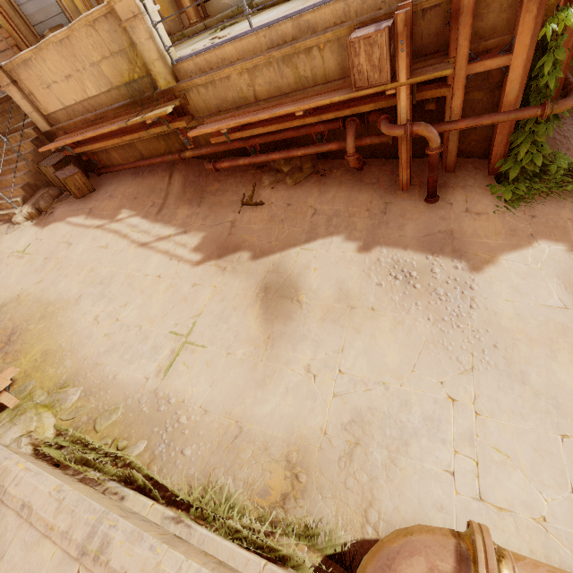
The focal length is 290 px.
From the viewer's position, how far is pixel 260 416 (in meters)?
3.79

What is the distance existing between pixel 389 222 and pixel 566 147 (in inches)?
133

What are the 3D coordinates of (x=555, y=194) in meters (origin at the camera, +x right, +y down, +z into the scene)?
(4.46, -1.52, 4.75)

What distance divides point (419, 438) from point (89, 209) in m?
8.81

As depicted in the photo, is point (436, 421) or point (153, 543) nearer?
point (153, 543)

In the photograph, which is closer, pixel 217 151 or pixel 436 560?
pixel 436 560

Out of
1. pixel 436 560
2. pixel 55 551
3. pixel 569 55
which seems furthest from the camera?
pixel 569 55

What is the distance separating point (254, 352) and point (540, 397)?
3.66 metres

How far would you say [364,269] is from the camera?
4852mm

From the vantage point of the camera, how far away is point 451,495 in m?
2.98

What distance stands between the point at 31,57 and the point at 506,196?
34.2 ft

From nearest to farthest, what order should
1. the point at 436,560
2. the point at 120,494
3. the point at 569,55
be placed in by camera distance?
the point at 436,560 → the point at 120,494 → the point at 569,55

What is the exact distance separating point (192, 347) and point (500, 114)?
6023mm

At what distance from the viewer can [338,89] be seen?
481cm

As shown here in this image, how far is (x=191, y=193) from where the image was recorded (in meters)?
7.04

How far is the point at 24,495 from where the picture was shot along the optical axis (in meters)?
2.82

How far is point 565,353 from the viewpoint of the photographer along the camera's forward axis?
3582 mm

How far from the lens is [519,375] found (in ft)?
11.7

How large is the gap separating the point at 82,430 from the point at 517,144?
25.7 feet

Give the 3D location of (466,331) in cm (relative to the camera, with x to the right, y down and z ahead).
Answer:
(249, 63, 398)

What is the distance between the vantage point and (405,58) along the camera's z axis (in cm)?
394

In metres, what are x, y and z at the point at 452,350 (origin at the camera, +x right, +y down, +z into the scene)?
(2.25, 0.87, 3.88)

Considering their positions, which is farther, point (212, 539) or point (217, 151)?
point (217, 151)
